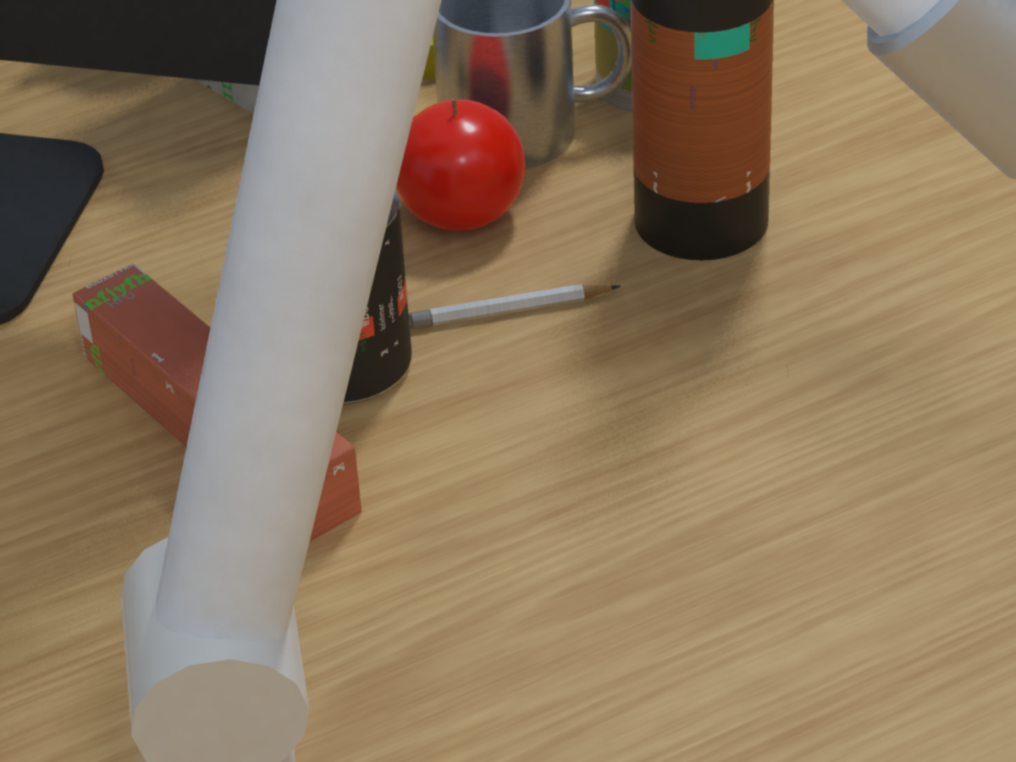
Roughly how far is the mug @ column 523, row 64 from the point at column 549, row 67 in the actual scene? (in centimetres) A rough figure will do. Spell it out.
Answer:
Two centimetres
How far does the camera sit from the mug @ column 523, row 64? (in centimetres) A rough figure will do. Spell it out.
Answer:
One hundred fifty-four centimetres
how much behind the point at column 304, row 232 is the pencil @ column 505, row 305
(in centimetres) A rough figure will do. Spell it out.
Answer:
Fifty-five centimetres
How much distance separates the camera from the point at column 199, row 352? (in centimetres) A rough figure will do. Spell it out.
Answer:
One hundred forty centimetres
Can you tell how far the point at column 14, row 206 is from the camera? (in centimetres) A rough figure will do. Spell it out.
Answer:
One hundred fifty-seven centimetres
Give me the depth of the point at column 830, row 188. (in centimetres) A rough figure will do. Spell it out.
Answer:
One hundred fifty-six centimetres
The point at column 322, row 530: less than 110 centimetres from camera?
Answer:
No
